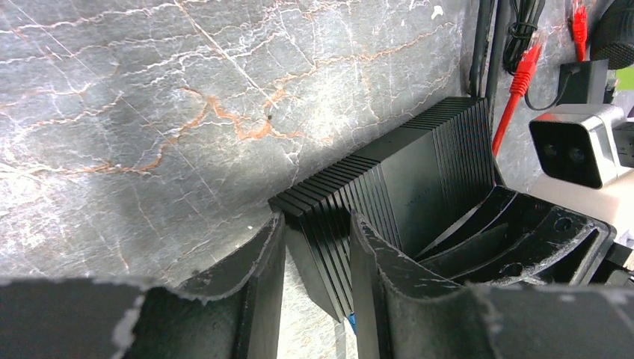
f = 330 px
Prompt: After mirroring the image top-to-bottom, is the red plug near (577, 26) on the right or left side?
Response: Right

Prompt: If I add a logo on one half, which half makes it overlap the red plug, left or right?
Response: Right

